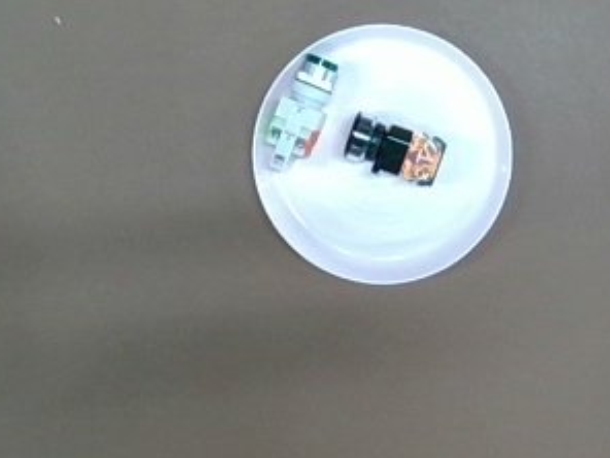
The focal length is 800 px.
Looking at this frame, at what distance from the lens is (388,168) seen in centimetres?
55.1

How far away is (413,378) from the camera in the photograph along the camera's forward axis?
60.1cm

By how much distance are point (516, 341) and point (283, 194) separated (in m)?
0.204

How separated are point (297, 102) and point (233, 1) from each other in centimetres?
9.4

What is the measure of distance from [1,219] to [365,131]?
277mm

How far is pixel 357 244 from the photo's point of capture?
0.590 meters

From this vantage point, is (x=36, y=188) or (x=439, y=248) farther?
(x=36, y=188)

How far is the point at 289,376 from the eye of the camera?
614 millimetres

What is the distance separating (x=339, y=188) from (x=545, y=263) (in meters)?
0.162

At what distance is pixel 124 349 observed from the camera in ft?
2.060

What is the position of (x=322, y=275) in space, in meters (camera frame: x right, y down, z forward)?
(0.014, 0.034, 0.600)

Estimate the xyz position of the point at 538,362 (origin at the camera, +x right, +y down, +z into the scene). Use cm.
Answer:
(17.6, 10.1, 58.6)

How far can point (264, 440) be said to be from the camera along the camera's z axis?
62.4 centimetres

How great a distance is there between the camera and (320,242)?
58.9cm

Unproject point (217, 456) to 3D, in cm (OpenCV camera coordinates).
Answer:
(-6.4, 17.2, 63.0)

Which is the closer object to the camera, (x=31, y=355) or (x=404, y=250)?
(x=404, y=250)

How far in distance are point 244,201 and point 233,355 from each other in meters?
0.117

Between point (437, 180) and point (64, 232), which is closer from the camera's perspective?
point (437, 180)

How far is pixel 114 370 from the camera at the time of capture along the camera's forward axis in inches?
24.85

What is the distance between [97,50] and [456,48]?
25.7cm

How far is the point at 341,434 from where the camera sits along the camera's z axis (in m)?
0.615
